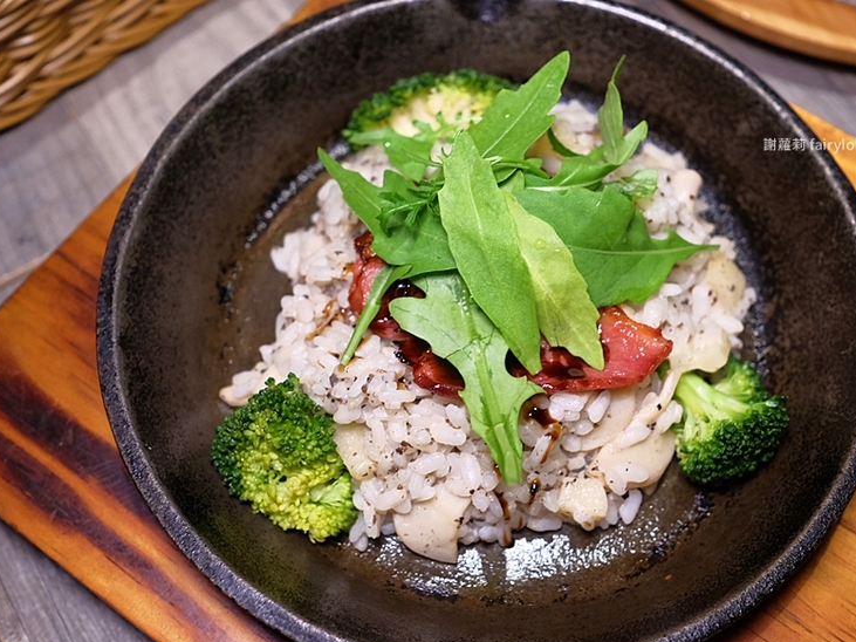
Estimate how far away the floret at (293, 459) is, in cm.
24.0
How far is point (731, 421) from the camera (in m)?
0.23
